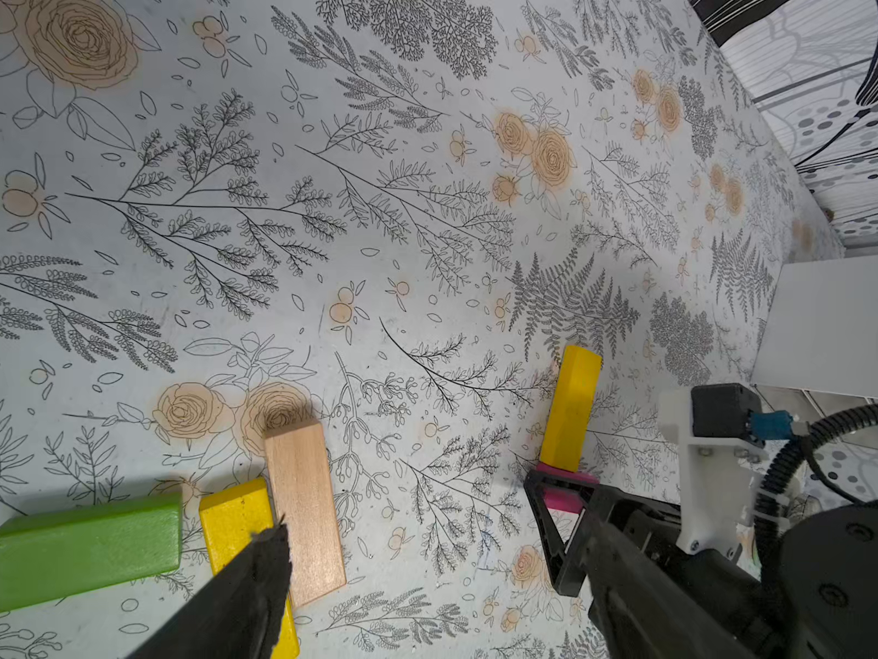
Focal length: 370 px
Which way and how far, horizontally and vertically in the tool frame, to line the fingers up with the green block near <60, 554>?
left 15.4 centimetres, down 5.9 centimetres
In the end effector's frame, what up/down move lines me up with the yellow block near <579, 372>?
down 7.2 centimetres
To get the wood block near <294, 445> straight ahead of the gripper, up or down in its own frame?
down
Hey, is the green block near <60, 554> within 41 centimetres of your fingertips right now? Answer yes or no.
yes
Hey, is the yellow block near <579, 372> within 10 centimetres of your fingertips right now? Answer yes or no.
no
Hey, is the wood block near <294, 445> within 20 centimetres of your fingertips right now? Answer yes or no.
yes
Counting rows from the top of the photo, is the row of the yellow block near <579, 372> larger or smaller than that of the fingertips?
smaller
